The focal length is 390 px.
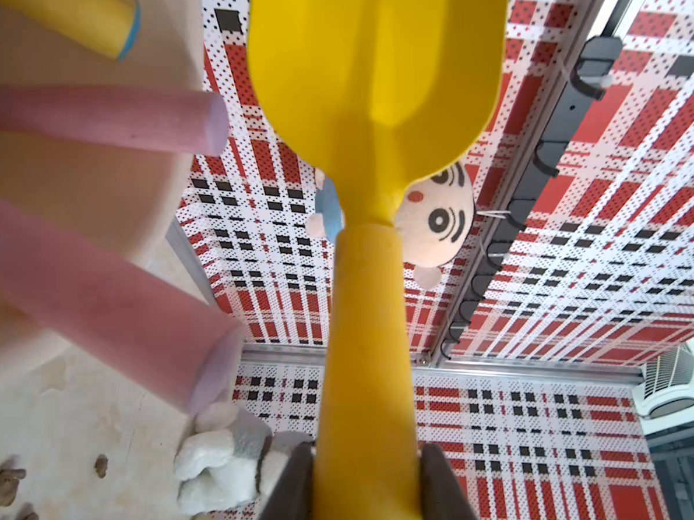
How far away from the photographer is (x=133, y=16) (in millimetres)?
147

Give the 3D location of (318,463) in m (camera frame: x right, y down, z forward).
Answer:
(-0.006, 0.040, 0.085)

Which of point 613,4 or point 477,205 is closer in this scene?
point 613,4

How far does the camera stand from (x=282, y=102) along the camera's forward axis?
0.14 meters

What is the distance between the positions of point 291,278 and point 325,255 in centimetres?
10.8

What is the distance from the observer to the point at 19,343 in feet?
0.34

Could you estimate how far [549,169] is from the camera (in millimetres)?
351

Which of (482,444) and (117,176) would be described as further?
(482,444)

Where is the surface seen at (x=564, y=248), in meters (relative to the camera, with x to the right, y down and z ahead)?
(0.317, -0.016, 0.556)

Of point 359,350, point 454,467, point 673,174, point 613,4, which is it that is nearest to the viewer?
point 359,350

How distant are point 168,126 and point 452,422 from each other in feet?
2.94

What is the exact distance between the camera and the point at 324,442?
0.284 ft

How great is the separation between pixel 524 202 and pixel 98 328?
0.43 meters

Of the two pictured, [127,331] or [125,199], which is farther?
[125,199]

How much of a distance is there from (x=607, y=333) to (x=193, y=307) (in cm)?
88.4

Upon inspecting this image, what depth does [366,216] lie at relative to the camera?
12.3 centimetres

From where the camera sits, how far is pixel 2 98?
154 millimetres

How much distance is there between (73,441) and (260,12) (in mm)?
423

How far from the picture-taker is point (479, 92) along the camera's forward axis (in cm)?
12.8

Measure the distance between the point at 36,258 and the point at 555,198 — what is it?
0.51m

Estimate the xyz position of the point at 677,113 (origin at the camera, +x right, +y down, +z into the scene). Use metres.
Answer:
(0.324, -0.135, 0.365)

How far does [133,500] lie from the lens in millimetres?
503

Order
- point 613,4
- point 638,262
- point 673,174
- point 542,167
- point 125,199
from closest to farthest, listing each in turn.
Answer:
point 125,199, point 613,4, point 542,167, point 673,174, point 638,262
